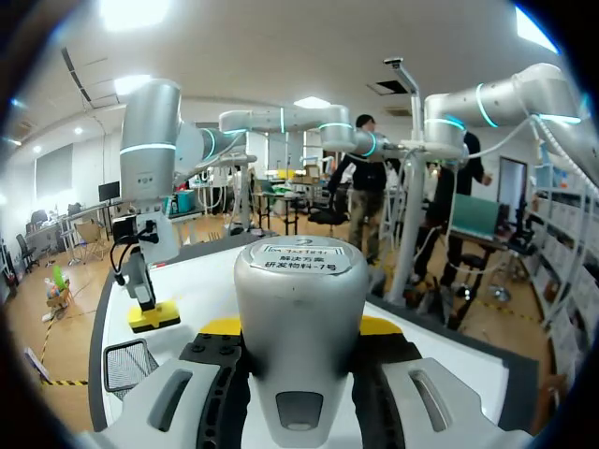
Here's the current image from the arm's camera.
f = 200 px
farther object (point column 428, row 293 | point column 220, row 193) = point column 220, row 193
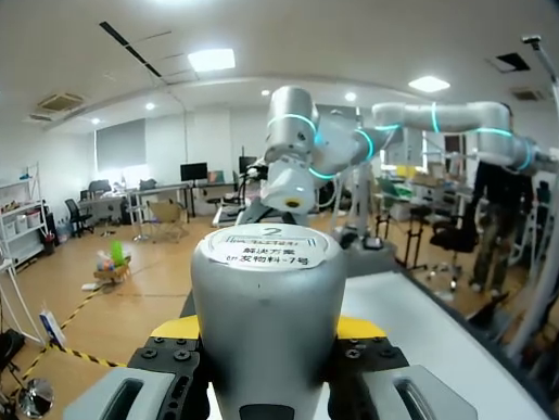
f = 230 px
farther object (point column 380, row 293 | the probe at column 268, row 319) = point column 380, row 293
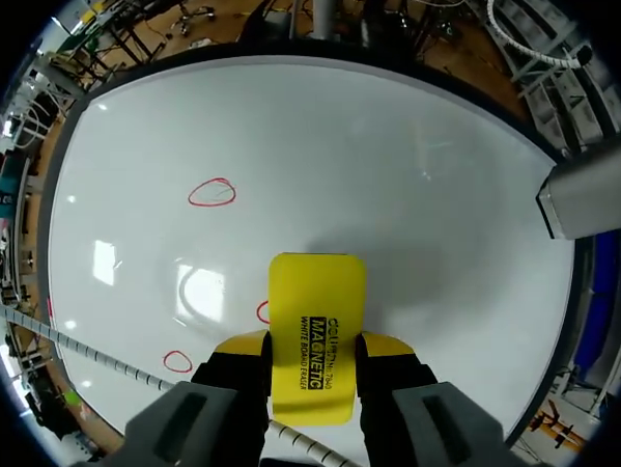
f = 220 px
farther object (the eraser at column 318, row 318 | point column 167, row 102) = point column 167, row 102
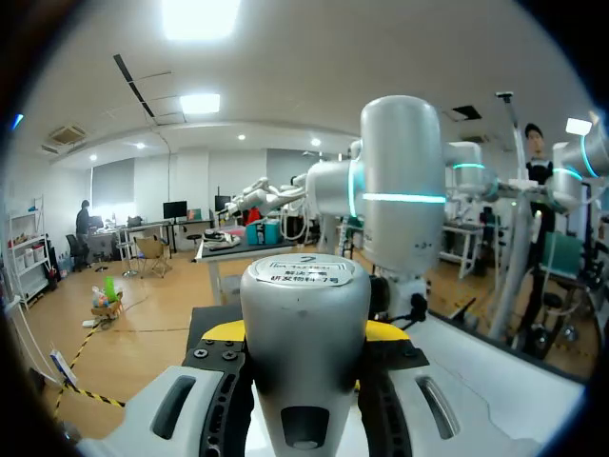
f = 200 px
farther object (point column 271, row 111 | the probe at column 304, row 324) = point column 271, row 111
